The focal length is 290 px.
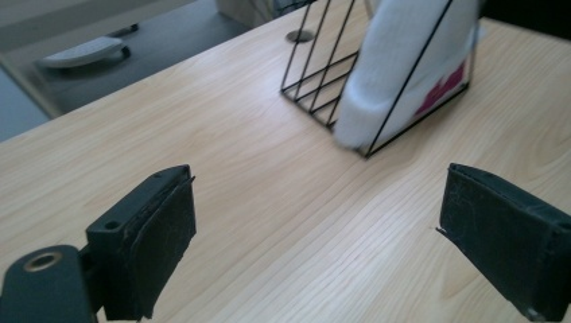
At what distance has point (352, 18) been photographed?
0.52 metres

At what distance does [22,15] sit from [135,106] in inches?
39.26

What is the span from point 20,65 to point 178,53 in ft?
2.34

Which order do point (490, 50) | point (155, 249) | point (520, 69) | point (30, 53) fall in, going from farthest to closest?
point (30, 53) > point (490, 50) > point (520, 69) > point (155, 249)

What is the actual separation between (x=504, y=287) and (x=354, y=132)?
234mm

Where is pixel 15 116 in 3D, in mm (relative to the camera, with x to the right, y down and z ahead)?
(-1026, -170, 1105)

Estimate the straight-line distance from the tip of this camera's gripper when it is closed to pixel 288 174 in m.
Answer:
0.20

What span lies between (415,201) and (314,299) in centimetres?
13.2

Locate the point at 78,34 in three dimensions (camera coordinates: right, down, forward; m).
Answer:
(-0.791, -0.488, 1.113)

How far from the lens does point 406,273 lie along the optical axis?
233mm

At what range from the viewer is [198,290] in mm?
237

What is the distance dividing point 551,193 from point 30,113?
4.999 feet

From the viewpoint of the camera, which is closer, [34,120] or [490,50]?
[490,50]

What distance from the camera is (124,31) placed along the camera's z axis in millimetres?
1837

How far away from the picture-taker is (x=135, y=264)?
64 millimetres

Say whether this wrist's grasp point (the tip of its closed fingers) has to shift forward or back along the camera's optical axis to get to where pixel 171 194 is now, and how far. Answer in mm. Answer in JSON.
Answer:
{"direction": "back", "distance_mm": 32}

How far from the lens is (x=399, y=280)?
0.753 ft

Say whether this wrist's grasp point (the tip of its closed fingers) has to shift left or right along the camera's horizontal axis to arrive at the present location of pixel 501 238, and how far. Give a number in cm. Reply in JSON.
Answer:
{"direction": "right", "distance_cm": 4.4}

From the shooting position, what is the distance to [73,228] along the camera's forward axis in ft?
0.93

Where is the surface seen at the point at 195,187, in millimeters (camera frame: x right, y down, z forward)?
(-92, 28, 304)

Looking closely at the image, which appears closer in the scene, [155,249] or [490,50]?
[155,249]

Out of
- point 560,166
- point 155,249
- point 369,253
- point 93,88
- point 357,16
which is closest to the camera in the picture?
point 155,249

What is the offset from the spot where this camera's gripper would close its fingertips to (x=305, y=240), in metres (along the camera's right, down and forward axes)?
(0.008, 0.063, 0.145)

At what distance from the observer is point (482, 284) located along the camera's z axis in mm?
223

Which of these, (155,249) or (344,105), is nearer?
(155,249)

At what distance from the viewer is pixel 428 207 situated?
0.27 metres
